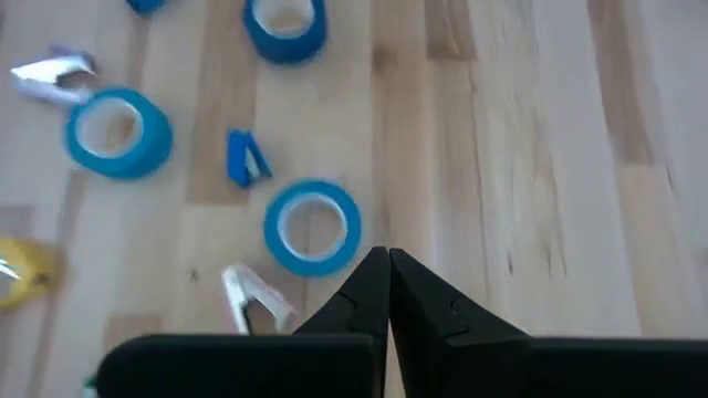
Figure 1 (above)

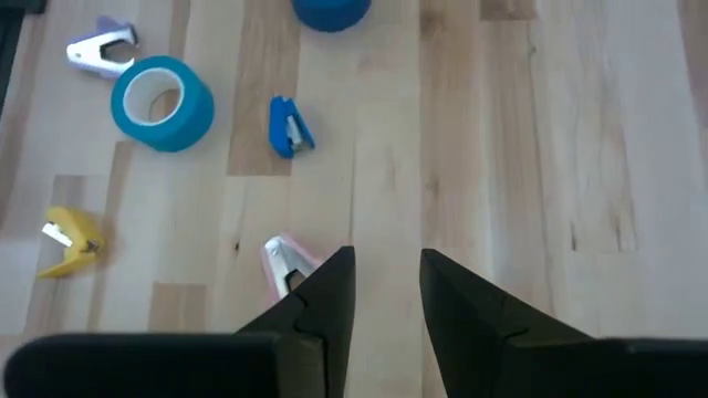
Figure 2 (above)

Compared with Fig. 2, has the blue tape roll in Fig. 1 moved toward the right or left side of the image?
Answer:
Right
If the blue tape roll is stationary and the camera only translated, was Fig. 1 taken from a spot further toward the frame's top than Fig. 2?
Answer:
Yes
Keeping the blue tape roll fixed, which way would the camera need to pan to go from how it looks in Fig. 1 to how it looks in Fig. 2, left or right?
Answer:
Right
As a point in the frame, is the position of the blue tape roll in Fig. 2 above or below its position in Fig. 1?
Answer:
Above
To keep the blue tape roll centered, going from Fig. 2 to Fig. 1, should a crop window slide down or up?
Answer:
Down
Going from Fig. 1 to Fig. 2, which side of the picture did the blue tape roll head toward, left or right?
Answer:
Left
